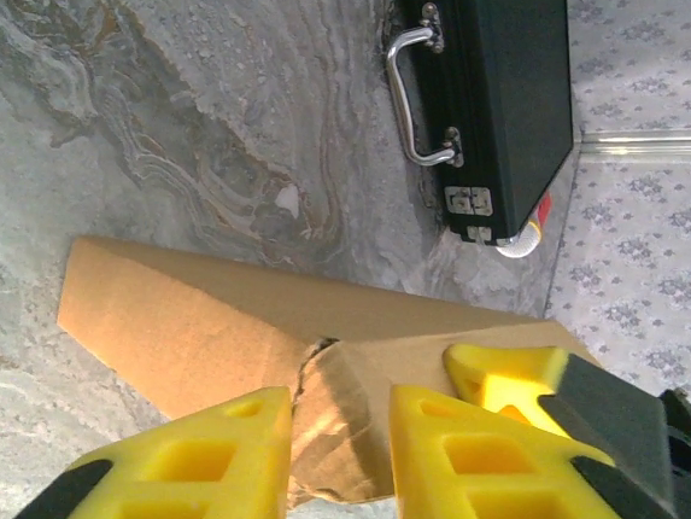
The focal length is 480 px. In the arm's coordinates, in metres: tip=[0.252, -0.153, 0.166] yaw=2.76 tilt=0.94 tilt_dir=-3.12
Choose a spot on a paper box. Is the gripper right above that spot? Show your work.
Paper box: at (200, 330)
Spot straight below the gripper: (39, 291)
Offset right in the image ≈ 0.007 m
Offset up in the image ≈ 0.003 m
Image right, in the arm's axes = (cos(yaw), sin(yaw)) = (cos(2.76), sin(2.76)) = (-0.928, 0.372)
Image up, in the arm's axes = (-sin(yaw), cos(yaw)) = (-0.372, -0.928)
Move = offset right × image right + offset up × image up = 0.007 × (-0.928, 0.372) + 0.003 × (-0.372, -0.928) = (-0.008, 0.000) m
Goal = tip + move = (0.252, -0.153) + (-0.008, 0.000) = (0.244, -0.153) m
Distance to move = √((-0.008)² + 0.000²) = 0.008 m
Lined up (within 0.02 m)? 0.008 < 0.02, so yes
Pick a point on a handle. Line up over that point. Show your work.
Handle: at (420, 34)
Spot straight below the gripper: (39, 291)
Offset right in the image ≈ 0.245 m
Offset up in the image ≈ 0.145 m
Image right, in the arm's axes = (cos(yaw), sin(yaw)) = (cos(2.76), sin(2.76)) = (-0.928, 0.372)
Image up, in the arm's axes = (-sin(yaw), cos(yaw)) = (-0.372, -0.928)
Move = offset right × image right + offset up × image up = 0.245 × (-0.928, 0.372) + 0.145 × (-0.372, -0.928) = (-0.281, -0.043) m
Goal = tip + move = (0.252, -0.153) + (-0.281, -0.043) = (-0.029, -0.196) m
Distance to move = √((-0.281)² + (-0.043)²) = 0.284 m
Lined up before the move (within 0.02 m)? 0.284 ≥ 0.02, so no
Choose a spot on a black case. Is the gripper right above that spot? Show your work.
Black case: at (492, 63)
Spot straight below the gripper: (39, 291)
Offset right in the image ≈ 0.286 m
Offset up in the image ≈ 0.127 m
Image right, in the arm's axes = (cos(yaw), sin(yaw)) = (cos(2.76), sin(2.76)) = (-0.928, 0.372)
Image up, in the arm's axes = (-sin(yaw), cos(yaw)) = (-0.372, -0.928)
Move = offset right × image right + offset up × image up = 0.286 × (-0.928, 0.372) + 0.127 × (-0.372, -0.928) = (-0.313, -0.011) m
Goal = tip + move = (0.252, -0.153) + (-0.313, -0.011) = (-0.061, -0.164) m
Distance to move = √((-0.313)² + (-0.011)²) = 0.313 m
Lined up (within 0.02 m)? 0.313 ≥ 0.02, so no
